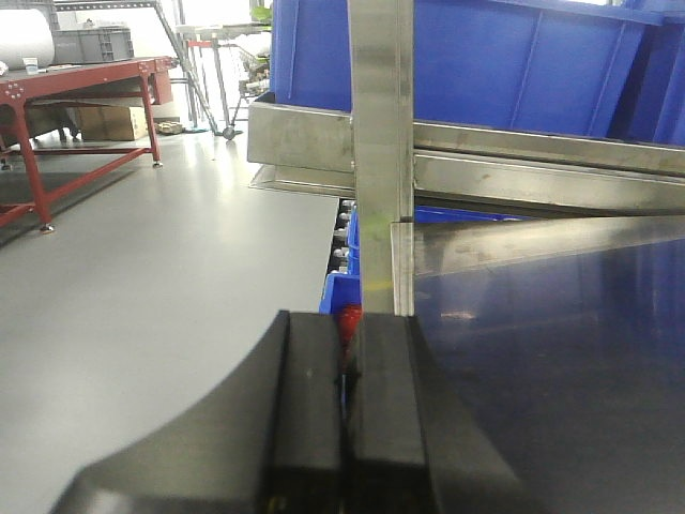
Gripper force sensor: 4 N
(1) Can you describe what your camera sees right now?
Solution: I see my dark gripper fingers in front of a metal rack holding blue bins, with a grey floor and a red-framed workbench in the background.
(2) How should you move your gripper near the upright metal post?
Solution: Slowly, without bumping it.
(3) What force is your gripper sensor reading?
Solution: My gripper force sensor reads 4 N.
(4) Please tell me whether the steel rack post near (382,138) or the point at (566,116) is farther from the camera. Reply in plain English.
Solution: Looks like the point at (566,116).
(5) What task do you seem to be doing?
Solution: Possibly handling items at a storage rack.
